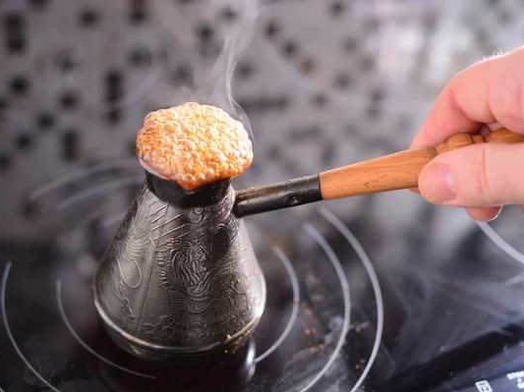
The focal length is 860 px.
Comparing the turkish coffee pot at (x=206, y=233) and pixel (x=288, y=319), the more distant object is pixel (x=288, y=319).
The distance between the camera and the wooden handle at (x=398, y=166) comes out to 17 inches.
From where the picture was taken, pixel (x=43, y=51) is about 26 inches away.
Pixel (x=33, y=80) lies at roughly 25 inches from the camera.
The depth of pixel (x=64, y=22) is 26 inches.
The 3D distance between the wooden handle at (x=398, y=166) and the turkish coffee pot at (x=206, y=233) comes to 4 inches.
